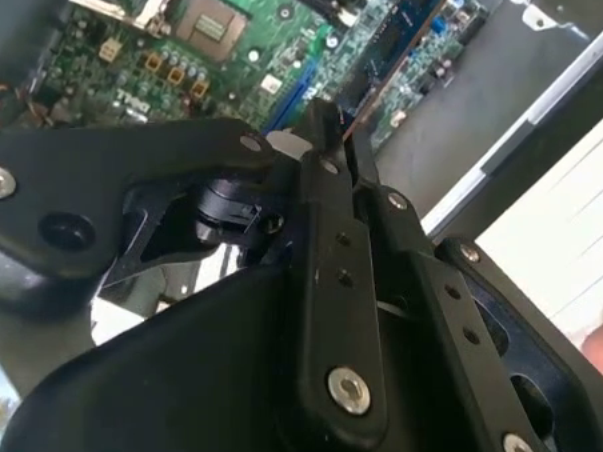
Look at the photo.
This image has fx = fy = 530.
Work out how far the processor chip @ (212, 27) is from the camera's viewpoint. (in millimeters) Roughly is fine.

370

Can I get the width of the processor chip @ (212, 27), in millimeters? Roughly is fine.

40

